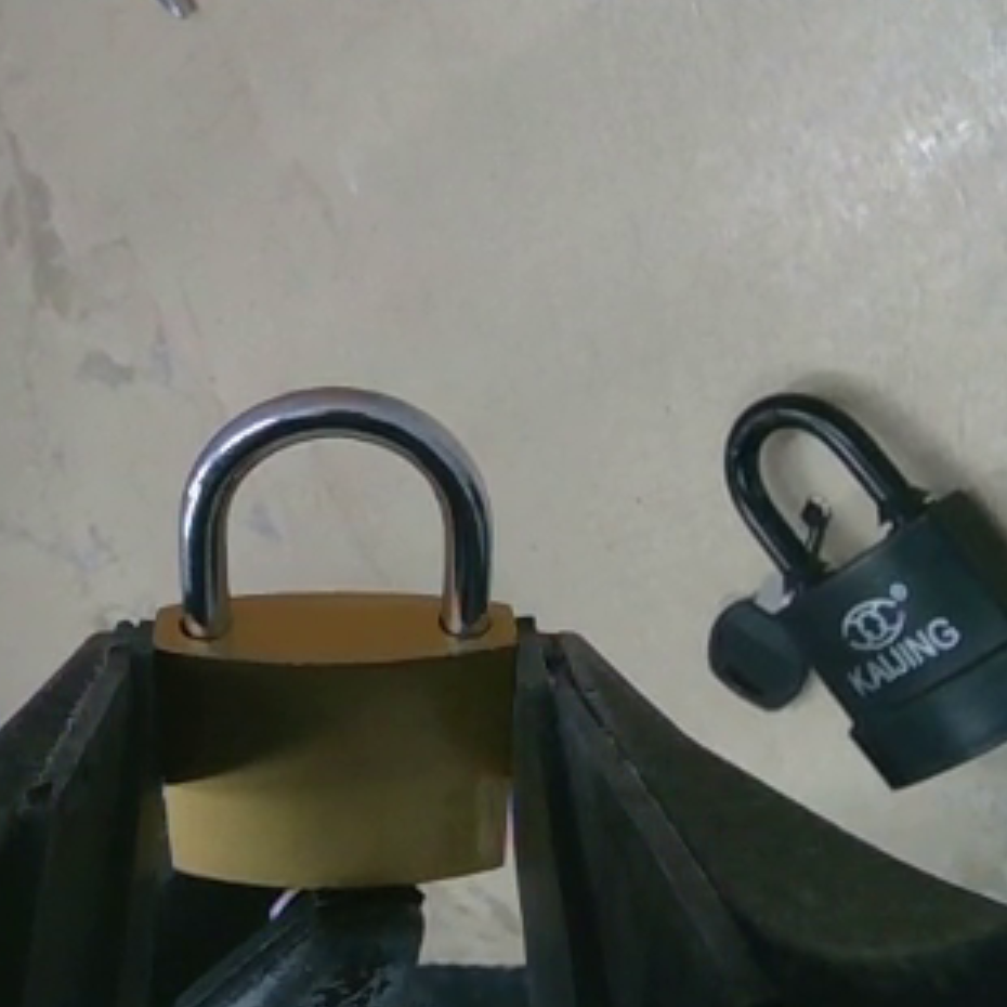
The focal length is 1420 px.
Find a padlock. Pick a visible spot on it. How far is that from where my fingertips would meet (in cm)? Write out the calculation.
Where the fingertips would meet: pixel (344, 636), depth: about 14.8 cm
Padlock: pixel (953, 657), depth: about 29.3 cm
Forward = object depth - fingertip depth = 29.3 - 14.8 = 14.5 cm
Right of the fingertips: about 12.5 cm
Down from the fingertips: about 3.1 cm
Total distance = sqrt(forward^2 + right^2 + down^2) = sqrt(14.5^2 + 12.5^2 + 3.1^2) = 19.4 cm
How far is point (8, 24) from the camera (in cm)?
51.5
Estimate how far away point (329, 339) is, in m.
0.45
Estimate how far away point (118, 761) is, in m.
0.11
